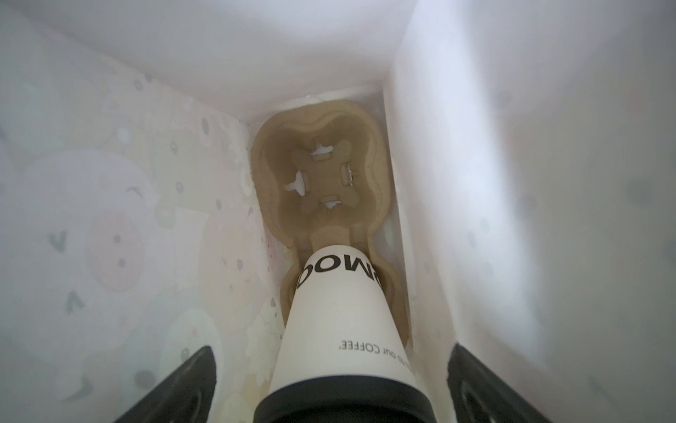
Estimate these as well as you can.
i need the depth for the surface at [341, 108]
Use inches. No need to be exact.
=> Around 6 inches.
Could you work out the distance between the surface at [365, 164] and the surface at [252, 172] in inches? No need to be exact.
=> Estimated: 3 inches.
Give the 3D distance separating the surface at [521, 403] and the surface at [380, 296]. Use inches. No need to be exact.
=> Around 3 inches, point to point.
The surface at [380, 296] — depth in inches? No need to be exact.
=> Around 5 inches.
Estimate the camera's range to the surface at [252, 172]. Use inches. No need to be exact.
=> About 7 inches from the camera.
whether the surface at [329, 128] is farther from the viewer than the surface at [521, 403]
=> Yes
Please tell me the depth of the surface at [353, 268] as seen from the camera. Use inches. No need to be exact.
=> Around 6 inches.
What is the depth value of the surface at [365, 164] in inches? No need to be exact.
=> I'd estimate 7 inches.
